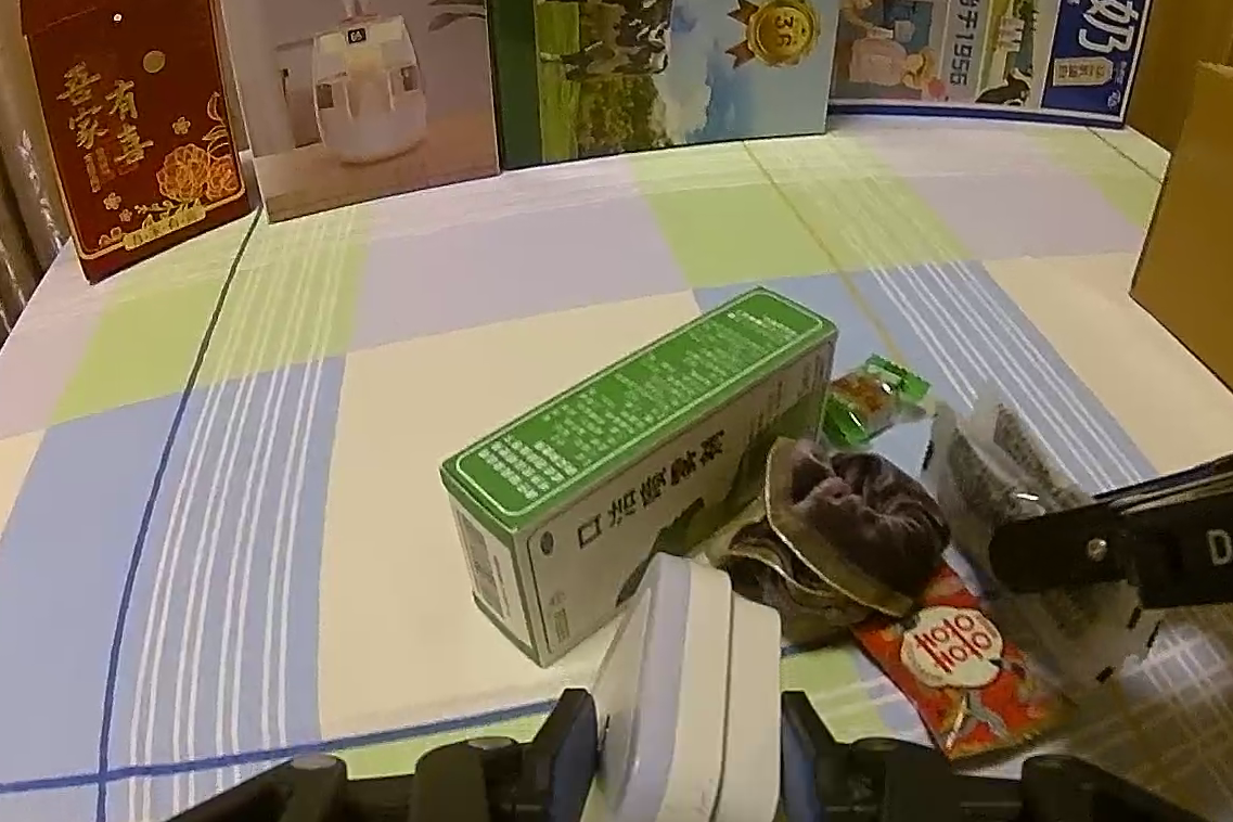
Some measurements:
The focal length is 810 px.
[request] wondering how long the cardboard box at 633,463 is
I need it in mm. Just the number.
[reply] 123
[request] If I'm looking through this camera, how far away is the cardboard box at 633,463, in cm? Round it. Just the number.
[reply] 19
